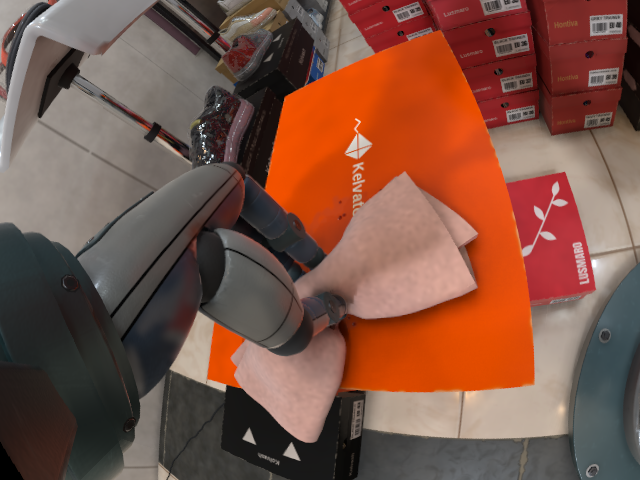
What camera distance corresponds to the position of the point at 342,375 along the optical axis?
6.16 inches

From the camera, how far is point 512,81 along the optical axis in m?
0.493

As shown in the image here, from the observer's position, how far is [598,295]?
1.235 ft

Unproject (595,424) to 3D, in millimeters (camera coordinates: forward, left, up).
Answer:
(265, -464, -311)

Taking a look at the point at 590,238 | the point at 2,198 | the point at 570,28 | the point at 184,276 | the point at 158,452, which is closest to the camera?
the point at 184,276

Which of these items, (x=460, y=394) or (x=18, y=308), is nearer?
(x=18, y=308)

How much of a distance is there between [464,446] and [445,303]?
0.504 meters

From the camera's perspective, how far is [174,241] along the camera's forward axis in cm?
6.9

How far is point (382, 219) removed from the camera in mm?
152

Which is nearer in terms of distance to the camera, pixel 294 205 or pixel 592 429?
pixel 294 205

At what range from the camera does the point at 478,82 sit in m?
0.524

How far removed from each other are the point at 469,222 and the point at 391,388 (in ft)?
0.337

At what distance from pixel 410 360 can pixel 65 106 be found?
1369mm

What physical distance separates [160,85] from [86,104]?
41.5cm

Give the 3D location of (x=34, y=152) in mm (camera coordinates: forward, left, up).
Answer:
(675, 1040, 319)

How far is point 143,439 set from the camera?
2.814ft

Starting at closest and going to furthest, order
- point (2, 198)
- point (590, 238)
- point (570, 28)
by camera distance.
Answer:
point (570, 28) < point (590, 238) < point (2, 198)

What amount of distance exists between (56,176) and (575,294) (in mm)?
1489

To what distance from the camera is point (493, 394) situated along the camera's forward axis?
436mm

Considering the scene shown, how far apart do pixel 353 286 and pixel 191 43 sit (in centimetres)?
180.9

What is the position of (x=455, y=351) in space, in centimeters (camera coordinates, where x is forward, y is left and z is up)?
(13.2, -6.9, -5.7)

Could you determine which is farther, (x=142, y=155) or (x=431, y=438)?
(x=142, y=155)

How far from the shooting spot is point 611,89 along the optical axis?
344 mm
